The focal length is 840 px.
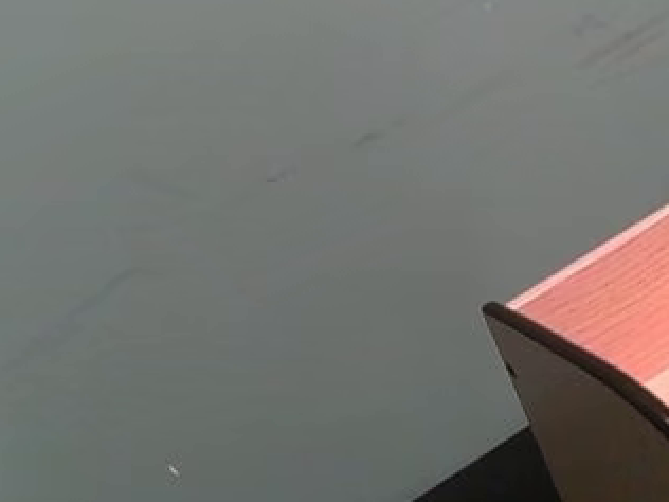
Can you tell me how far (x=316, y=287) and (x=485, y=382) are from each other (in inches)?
4.29

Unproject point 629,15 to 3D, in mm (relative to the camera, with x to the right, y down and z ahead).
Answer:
(151, -120, 406)

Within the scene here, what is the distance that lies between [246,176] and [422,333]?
0.122 meters

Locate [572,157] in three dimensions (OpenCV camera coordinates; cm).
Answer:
(12.3, -4.8, 42.2)

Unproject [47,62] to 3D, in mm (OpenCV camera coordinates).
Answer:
(-119, -79, 349)

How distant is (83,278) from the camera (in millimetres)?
381

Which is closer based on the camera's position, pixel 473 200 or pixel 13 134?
pixel 13 134

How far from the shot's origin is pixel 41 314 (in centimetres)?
38.2

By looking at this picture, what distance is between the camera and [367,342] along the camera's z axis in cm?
42.5

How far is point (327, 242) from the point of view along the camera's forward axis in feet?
1.324

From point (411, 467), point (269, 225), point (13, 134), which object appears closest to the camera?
point (13, 134)

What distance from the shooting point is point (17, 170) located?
0.360m

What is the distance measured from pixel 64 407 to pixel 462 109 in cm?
22.9

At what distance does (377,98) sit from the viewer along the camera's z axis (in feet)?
1.271

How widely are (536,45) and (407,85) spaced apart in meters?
0.070

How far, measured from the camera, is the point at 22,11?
340 millimetres

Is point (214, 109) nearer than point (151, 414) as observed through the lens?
Yes

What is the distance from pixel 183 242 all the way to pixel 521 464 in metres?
0.199

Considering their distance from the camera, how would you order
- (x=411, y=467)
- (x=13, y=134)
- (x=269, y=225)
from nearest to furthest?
(x=13, y=134)
(x=269, y=225)
(x=411, y=467)

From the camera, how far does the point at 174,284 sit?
1.286 ft

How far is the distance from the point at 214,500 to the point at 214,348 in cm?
7.9

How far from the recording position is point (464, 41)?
389 mm

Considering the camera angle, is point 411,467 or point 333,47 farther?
point 411,467
